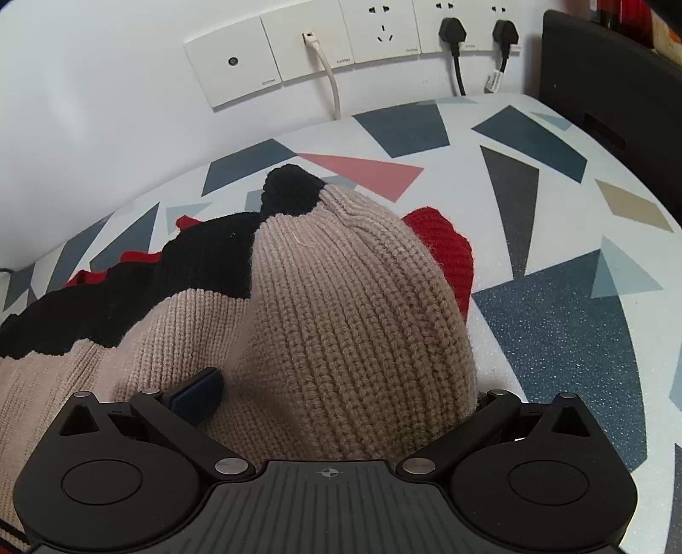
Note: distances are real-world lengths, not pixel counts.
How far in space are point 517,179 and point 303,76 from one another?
0.253 meters

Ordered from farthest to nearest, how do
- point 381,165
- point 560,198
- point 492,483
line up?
point 381,165 → point 560,198 → point 492,483

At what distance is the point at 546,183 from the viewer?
0.697ft

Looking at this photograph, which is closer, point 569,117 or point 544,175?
point 544,175

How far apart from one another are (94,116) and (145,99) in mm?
74

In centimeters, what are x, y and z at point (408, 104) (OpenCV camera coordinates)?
(9.9, -23.6, 33.3)

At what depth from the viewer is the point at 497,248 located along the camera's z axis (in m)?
0.188

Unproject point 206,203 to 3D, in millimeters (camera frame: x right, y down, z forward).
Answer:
(-121, -92, 294)

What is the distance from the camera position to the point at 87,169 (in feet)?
0.996

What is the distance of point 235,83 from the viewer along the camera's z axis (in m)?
0.287

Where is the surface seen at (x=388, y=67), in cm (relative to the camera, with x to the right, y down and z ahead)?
(7.1, -27.2, 30.3)

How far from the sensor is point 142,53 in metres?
0.226

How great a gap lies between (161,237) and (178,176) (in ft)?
0.399

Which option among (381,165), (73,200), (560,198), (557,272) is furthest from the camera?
(73,200)

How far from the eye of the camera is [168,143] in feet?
1.048

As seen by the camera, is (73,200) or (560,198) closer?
(560,198)

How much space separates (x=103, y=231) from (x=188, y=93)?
20.5 cm

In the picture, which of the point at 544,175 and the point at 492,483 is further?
the point at 544,175

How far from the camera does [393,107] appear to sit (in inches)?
13.15

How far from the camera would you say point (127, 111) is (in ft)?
0.891

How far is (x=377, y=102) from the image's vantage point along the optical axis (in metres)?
0.338

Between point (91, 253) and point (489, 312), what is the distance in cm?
41.4

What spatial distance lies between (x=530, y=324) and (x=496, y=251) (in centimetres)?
5.6
